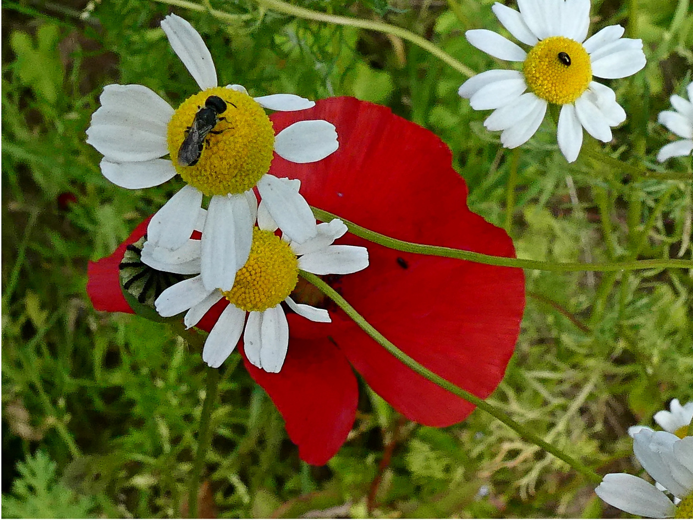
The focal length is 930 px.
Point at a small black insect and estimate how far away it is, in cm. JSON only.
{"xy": [201, 130], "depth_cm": 9.0}
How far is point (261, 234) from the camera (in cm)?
10.4
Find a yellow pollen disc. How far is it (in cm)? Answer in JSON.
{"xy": [224, 143], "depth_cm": 9.1}
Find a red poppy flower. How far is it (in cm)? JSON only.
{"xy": [392, 284], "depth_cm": 11.9}
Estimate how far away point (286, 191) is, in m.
0.094
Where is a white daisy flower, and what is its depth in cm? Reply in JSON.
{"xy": [209, 157], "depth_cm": 9.2}
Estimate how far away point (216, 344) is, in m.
0.102
